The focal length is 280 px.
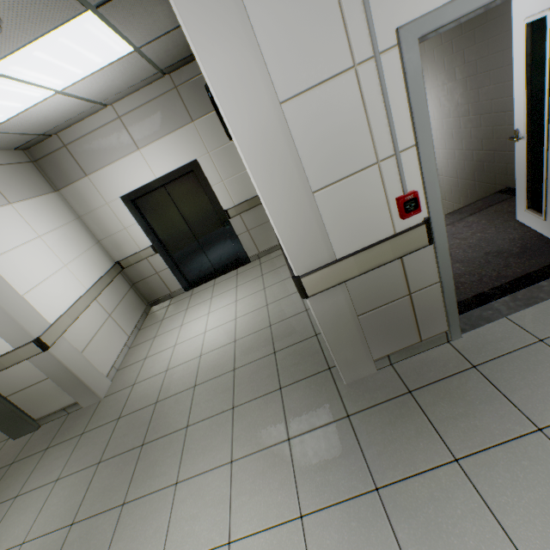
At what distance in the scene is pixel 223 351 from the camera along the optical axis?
347 cm

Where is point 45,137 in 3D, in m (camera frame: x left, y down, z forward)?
(3.52, -2.10, 4.22)

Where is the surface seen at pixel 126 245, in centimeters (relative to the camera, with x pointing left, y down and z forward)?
(278, -56, 516)

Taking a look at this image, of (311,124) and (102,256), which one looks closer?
(311,124)

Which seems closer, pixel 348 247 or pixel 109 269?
pixel 348 247

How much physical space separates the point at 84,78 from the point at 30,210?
6.72ft

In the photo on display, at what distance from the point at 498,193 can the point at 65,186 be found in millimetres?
6718

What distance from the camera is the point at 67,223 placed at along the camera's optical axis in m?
4.50

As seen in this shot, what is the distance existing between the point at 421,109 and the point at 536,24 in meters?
1.82

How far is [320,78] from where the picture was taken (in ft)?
4.64

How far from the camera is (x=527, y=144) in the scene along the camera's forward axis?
2.67 m

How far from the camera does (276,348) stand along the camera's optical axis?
3104 mm

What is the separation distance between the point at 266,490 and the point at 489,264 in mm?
2923

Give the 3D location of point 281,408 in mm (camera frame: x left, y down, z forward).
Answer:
(-57, 1177, 2422)

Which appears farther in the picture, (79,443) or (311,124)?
(79,443)

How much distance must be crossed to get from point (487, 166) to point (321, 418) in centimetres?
436

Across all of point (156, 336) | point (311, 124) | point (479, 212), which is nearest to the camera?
point (311, 124)

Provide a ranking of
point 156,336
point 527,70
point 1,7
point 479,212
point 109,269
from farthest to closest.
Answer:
point 109,269 → point 156,336 → point 479,212 → point 527,70 → point 1,7

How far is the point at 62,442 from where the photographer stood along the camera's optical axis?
3289 mm

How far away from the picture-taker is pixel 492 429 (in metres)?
1.68

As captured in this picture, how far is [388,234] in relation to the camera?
1831mm

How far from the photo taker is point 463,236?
3385mm

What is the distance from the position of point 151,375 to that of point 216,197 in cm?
309
